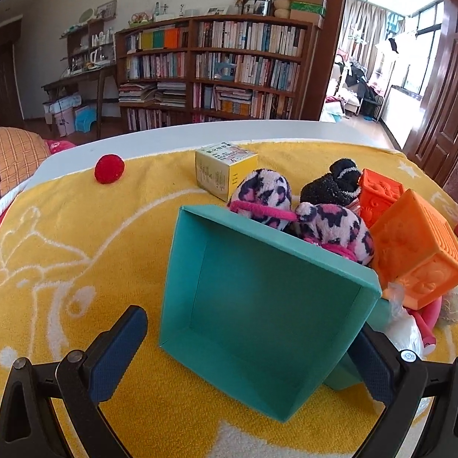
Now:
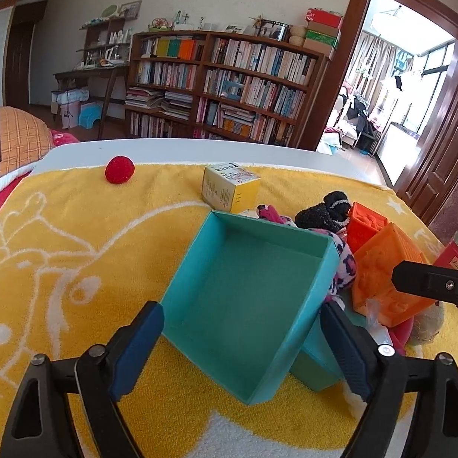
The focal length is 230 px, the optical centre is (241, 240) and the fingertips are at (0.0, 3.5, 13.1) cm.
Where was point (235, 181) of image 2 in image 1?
[229, 160]
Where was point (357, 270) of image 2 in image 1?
[376, 248]
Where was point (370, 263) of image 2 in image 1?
[390, 237]
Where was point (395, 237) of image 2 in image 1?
[415, 206]
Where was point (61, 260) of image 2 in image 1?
[56, 273]
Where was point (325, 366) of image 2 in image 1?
[344, 367]
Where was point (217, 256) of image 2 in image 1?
[205, 252]
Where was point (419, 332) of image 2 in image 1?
[448, 312]
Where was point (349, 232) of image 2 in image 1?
[362, 203]
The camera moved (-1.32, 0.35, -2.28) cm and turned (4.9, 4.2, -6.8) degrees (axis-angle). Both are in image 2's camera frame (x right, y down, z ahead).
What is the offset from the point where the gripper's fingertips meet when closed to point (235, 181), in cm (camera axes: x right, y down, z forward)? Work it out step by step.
In image 1: (229, 160)
Lens distortion: small
Corrected for the turn = (229, 160) rotated by (-4.9, -4.2, 6.8) degrees = (221, 179)
Parallax in x = 221 - 235 = -14 px
Pixels from centre = 221 - 241 = -20 px
Depth = (focal length · move right - pixels from centre · move ahead) / parallax = (230 · (-1.32) - (-20) · (-2.28)) / (-14) = (-303.6 - 45.6) / (-14) = -349.2 / (-14) = 24.9 cm
Right of the camera ≈ -0.6 cm
Down from the camera ≈ -6.7 cm
From the fingertips = (right, down, depth) - fingertips = (-0.6, -6.7, 24.9) - (0.0, 3.5, 13.1) = (-0.6, -10.2, 11.8) cm
Would the fingertips close on that exact spot? no
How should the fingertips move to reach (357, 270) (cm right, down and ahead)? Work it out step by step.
In image 1: (376, 248)
Lens distortion: too large to triangulate
Depth by eye ≈ 16.7 cm
Right of the camera ≈ 9.4 cm
Down from the camera ≈ 2.4 cm
From the fingertips = (right, down, depth) - fingertips = (9.4, 2.4, 16.7) - (0.0, 3.5, 13.1) = (9.4, -1.1, 3.6) cm
Would the fingertips close on that exact spot? no
